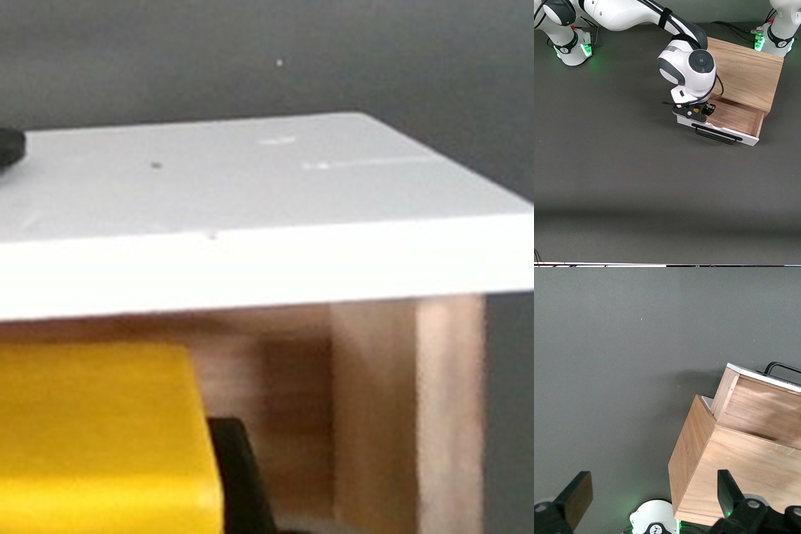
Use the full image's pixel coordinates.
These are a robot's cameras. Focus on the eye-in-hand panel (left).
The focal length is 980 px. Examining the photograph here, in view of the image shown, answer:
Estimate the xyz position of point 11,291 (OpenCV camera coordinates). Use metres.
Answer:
(-0.030, 0.003, 0.112)

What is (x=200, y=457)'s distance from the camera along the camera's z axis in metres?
0.12

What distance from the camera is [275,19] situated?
28.4 cm

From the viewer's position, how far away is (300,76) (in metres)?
0.29

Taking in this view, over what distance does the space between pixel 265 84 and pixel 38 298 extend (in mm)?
188

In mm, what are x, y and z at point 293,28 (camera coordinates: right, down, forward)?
(8, -70, 286)

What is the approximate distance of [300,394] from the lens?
0.599 feet

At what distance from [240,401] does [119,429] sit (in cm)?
5.5

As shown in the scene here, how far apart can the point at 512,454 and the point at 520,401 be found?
0.061 feet

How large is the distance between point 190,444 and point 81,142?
65mm

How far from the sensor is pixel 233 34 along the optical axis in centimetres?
28.3

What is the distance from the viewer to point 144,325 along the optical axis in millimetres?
175

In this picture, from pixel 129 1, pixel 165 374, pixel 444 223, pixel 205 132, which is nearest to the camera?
pixel 444 223

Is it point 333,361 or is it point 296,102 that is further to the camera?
point 296,102

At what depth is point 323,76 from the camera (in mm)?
293

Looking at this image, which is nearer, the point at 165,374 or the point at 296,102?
the point at 165,374

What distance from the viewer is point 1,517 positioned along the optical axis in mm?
112

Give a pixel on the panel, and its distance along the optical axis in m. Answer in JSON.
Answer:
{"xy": [23, 223], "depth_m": 0.119}
